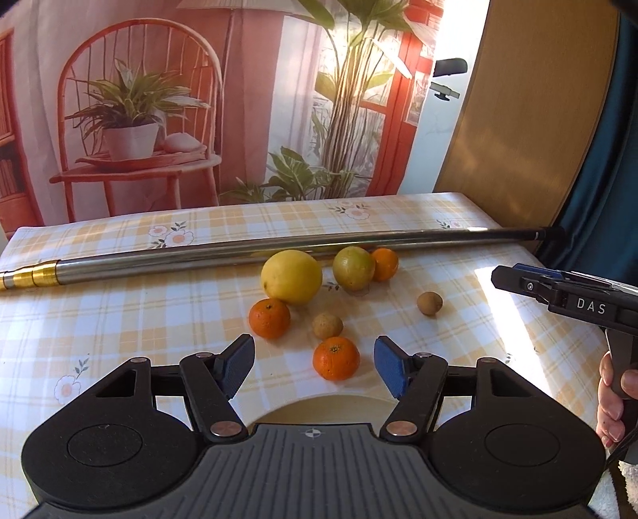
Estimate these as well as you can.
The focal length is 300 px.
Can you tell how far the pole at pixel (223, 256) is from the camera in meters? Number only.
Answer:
0.316
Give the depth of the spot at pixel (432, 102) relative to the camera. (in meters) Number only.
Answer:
0.847
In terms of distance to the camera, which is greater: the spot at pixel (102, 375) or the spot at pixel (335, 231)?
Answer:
spot at pixel (335, 231)
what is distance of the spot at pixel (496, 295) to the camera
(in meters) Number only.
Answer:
0.360
